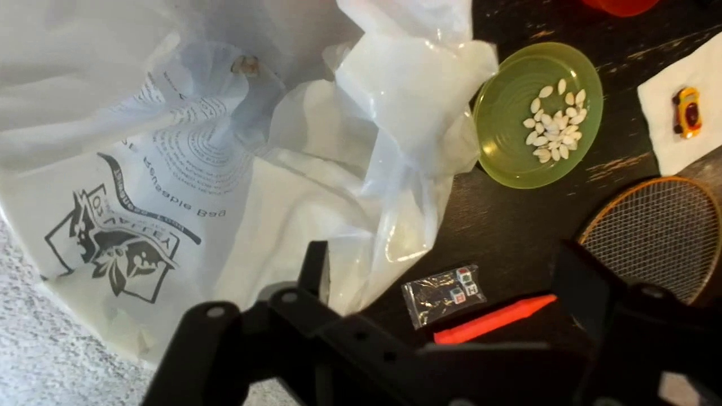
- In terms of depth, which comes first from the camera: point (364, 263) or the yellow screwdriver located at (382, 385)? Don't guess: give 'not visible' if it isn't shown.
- not visible
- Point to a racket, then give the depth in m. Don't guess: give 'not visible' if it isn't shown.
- (656, 234), 0.669 metres
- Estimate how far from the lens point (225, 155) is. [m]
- 0.346 metres
